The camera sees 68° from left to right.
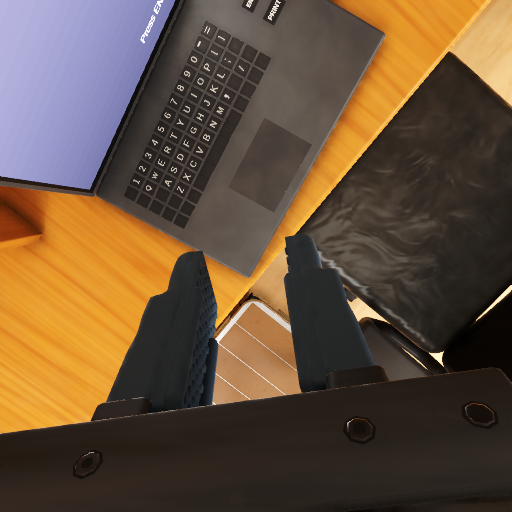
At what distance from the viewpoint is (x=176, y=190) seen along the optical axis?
0.50m

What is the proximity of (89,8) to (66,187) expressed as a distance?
0.624ft

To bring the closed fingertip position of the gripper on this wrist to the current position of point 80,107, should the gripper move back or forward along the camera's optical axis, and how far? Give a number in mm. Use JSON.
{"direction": "forward", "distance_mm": 246}

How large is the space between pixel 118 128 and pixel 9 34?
0.18m

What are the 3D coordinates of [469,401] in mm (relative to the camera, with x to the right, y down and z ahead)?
(33, 22, 58)

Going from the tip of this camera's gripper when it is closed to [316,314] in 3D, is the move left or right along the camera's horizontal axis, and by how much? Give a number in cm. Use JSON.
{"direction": "right", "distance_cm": 1.8}

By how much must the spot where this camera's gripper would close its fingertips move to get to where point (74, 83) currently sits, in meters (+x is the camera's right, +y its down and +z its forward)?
(-0.179, -0.179, 0.223)

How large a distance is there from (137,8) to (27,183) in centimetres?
21.7

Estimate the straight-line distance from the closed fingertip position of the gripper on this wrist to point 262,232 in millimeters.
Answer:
358

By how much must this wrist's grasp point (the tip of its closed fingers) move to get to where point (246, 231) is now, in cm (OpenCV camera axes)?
(-1.0, -4.0, 35.6)

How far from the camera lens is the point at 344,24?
0.46 meters

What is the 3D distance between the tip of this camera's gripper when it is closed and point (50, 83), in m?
0.32

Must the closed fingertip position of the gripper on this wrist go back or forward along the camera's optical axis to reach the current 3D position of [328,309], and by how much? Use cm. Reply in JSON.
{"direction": "back", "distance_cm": 5.4}

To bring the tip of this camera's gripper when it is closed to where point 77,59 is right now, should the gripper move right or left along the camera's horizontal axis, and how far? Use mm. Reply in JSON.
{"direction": "left", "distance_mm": 170}

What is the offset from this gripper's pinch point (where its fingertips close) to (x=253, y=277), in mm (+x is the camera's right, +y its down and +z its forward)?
(-1, 24, 384)

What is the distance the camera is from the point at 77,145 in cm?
42.4

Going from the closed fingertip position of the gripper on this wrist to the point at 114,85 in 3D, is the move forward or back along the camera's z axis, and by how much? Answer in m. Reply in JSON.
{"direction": "forward", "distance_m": 0.272}

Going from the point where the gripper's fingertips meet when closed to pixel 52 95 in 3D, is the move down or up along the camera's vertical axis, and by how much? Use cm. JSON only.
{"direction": "up", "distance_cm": 16.1}

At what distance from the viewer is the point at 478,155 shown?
0.74 meters

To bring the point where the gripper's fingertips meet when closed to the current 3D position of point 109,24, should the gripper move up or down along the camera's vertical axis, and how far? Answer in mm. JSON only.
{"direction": "up", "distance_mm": 238}
